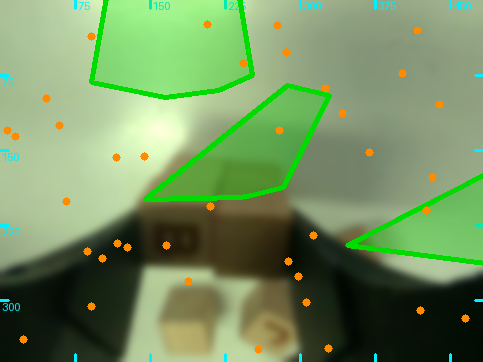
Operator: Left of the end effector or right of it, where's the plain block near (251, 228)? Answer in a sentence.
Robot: To line up with the plain block near (251, 228), the gripper must shift right.
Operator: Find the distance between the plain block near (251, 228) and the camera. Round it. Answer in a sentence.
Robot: The camera's distance to the plain block near (251, 228) comes out to 12 cm.
